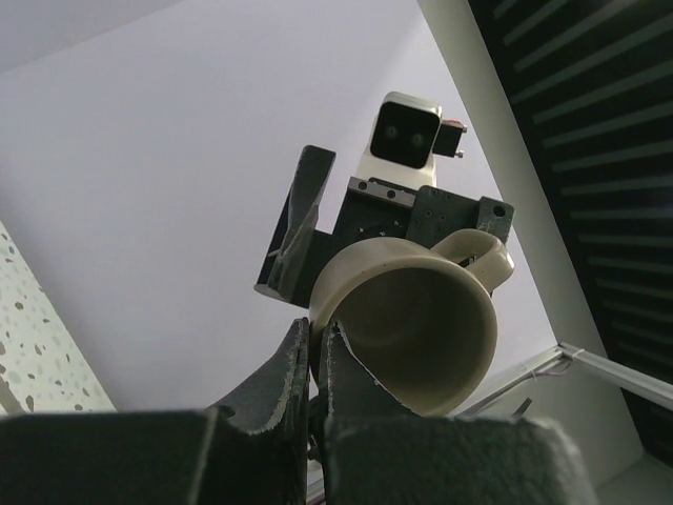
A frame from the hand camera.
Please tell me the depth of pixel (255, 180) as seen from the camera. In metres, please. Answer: That's 0.845 metres.
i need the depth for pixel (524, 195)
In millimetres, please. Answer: Around 2486 millimetres.
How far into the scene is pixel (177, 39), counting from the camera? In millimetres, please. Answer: The depth is 800 millimetres.
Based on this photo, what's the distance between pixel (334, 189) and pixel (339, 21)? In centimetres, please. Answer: 34.6 centimetres or so.
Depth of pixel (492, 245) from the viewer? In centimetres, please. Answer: 17.1 centimetres, roughly.
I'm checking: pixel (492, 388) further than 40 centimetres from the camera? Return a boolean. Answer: true
